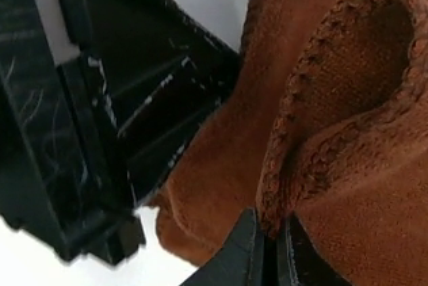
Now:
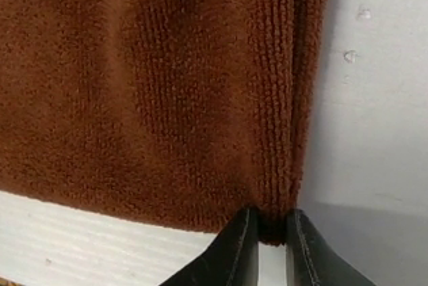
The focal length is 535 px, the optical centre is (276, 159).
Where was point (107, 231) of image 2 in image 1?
out of view
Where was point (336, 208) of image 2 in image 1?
out of view
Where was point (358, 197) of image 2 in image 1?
out of view
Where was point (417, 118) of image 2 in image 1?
out of view
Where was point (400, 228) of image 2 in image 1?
out of view
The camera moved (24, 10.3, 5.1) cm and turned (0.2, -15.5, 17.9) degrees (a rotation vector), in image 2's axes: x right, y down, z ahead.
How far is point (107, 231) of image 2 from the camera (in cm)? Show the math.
In image 1: out of view, so can't triangulate
Depth by eye ≈ 18.0 cm
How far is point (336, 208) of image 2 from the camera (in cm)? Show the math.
In image 1: out of view, so can't triangulate
Depth by eye ≈ 15.4 cm
